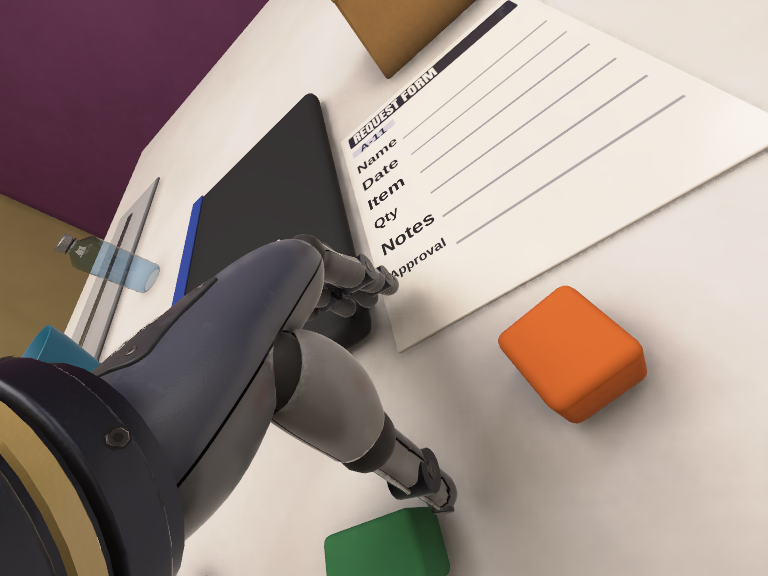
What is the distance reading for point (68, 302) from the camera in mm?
2066

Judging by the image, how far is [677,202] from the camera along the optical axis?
0.558 ft

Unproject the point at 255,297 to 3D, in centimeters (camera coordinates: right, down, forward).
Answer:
(-3.6, 0.3, 9.8)

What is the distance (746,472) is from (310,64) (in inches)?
27.44

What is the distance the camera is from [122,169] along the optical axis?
6.967 feet

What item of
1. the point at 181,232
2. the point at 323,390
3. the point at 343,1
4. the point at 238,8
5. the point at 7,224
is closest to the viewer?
the point at 323,390

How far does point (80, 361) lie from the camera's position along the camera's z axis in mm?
429

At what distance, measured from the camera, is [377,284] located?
0.195 m

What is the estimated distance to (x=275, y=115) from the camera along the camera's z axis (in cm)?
59.0

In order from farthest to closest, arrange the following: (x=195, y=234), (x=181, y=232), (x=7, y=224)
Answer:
1. (x=7, y=224)
2. (x=181, y=232)
3. (x=195, y=234)

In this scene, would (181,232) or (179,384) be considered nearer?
(179,384)

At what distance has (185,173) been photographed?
31.30 inches

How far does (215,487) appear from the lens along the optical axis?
0.071 meters

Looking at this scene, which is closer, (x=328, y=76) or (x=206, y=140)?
(x=328, y=76)

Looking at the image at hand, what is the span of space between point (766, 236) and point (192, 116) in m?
1.265

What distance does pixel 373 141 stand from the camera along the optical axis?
0.358 meters

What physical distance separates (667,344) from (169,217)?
81.6 centimetres

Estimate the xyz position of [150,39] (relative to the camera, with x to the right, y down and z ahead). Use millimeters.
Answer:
(-1136, -1209, 1694)

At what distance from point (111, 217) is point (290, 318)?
9.567 feet

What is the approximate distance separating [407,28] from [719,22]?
266 millimetres

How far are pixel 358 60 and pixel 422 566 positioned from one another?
1.790ft

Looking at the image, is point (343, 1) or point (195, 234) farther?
point (195, 234)

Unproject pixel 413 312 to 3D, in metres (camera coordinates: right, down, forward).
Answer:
(0.020, 0.016, 0.234)
